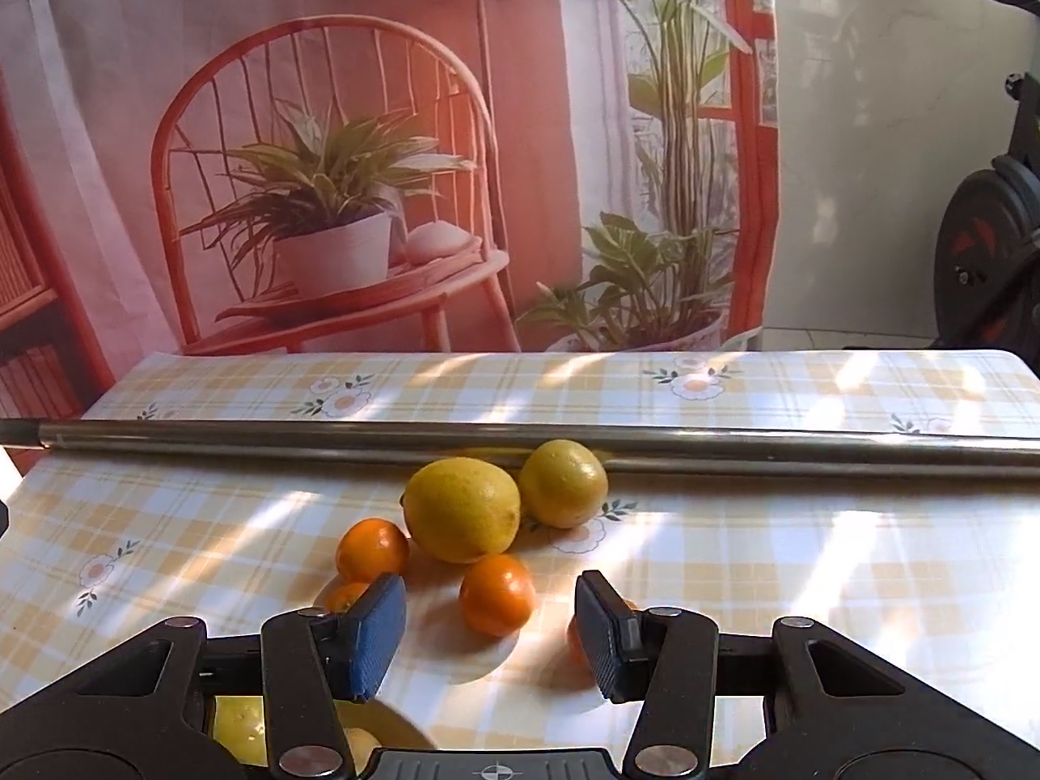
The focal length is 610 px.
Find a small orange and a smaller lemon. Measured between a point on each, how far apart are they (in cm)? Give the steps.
Small orange: pixel (497, 593), depth ~ 27.2 cm
Smaller lemon: pixel (564, 484), depth ~ 31.3 cm
Difference across the image ~ 5.9 cm
Depth difference = 31.3 - 27.2 = 4.1 cm
Total distance = sqrt(difference across the image**2 + depth difference**2) = sqrt(5.9**2 + 4.1**2) = 7.2 cm
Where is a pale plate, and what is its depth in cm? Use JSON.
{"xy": [400, 727], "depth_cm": 22.3}
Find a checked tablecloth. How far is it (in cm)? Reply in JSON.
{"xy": [841, 604], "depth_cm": 26.0}
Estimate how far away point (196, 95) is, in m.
0.517
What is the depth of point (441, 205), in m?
0.706
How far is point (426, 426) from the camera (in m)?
0.382
